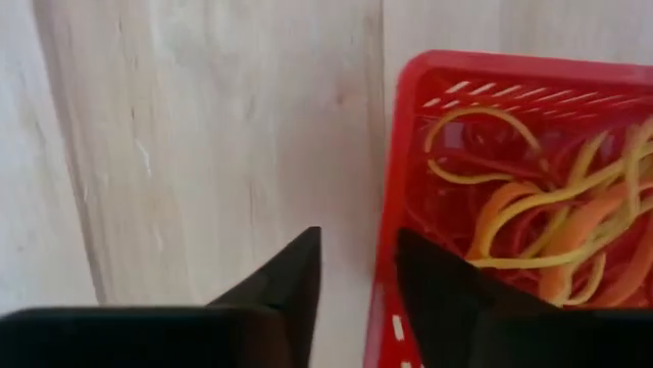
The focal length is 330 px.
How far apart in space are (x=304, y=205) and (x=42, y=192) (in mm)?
116

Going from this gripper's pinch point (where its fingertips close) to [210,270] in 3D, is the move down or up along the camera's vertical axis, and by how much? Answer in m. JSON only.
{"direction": "down", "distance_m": 0.019}

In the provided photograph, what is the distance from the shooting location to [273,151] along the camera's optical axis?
0.456 ft

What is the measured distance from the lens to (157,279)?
153 mm

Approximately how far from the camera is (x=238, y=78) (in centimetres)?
13.3

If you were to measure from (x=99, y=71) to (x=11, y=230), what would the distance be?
8.5 centimetres

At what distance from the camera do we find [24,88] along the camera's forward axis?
13.5 centimetres

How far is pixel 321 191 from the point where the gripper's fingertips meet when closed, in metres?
0.039

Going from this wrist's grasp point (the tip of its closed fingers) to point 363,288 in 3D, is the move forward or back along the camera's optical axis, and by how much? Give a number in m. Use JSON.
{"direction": "forward", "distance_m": 0.043}

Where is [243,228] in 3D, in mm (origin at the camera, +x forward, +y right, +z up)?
(147, -38, -18)

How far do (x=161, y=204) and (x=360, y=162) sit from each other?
0.292 ft

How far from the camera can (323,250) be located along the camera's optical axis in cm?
14.8

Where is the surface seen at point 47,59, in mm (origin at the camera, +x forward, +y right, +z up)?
(132, -114, 51)

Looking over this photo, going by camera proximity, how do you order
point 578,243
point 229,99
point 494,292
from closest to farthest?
point 494,292 → point 578,243 → point 229,99

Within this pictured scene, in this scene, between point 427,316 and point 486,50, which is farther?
point 486,50

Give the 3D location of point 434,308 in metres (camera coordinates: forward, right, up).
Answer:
(0.075, 0.024, -0.028)

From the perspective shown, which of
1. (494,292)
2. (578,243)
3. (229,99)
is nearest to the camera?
(494,292)

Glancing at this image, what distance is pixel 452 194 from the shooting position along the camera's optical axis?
0.132 m

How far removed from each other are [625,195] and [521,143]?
3.7 cm

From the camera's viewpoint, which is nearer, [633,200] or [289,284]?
[289,284]

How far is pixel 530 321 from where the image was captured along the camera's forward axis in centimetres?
4.4

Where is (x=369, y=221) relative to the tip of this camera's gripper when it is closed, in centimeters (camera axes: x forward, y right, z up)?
(3.6, 0.8, 0.4)

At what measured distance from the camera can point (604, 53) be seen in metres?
0.129

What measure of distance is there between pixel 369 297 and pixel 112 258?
120 mm

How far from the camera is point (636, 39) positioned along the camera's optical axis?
0.127 m

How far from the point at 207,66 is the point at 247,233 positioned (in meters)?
0.072

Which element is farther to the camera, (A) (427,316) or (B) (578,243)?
(B) (578,243)
